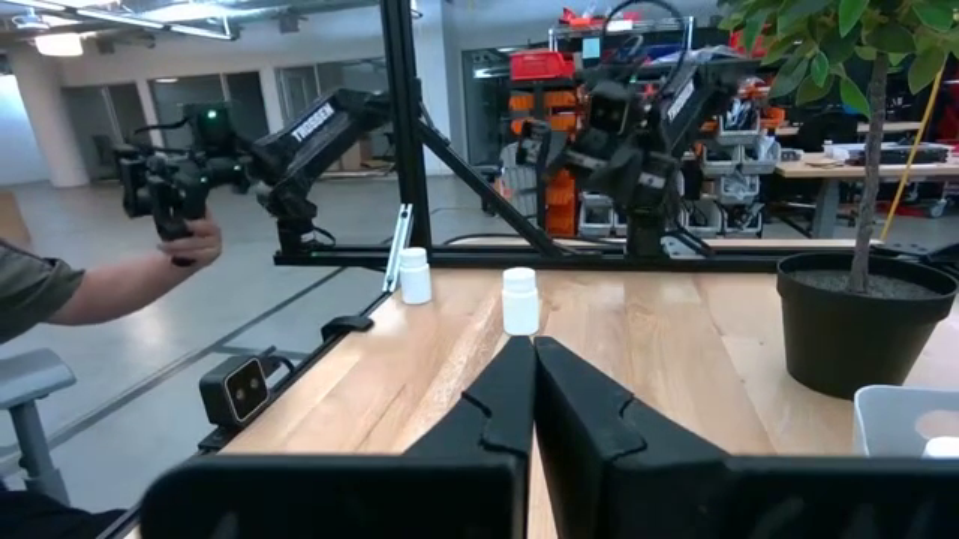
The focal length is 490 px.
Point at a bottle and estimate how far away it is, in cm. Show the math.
Position in the image: (414, 268)
Edges: (411, 247), (417, 304)
Apparent size = √((417 - 411)² + (304 - 247)²) = 57 px
Real size ≈ 7.5 cm
Depth = focal length × real size / apparent size = 490 × 7.5 / 57 = 64.5 cm
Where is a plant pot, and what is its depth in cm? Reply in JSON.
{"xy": [857, 336], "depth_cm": 36.3}
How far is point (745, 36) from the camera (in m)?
0.375
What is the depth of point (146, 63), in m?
4.433
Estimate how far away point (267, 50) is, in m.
4.521
